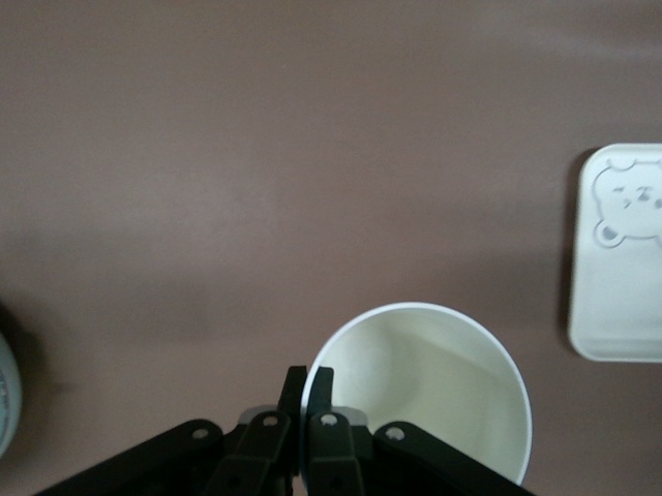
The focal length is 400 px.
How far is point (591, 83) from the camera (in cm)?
39.6
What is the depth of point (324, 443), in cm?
10.6
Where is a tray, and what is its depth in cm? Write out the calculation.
Location: (621, 258)
Edges: (614, 144), (614, 361)
Size in the image = 361 − 144 = 217 px
Actual size ≈ 22.3 cm
Distance from the camera = focal length × actual size ÷ size in the image = 400 × 22.3 ÷ 217 = 41.1 cm
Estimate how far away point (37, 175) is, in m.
0.431
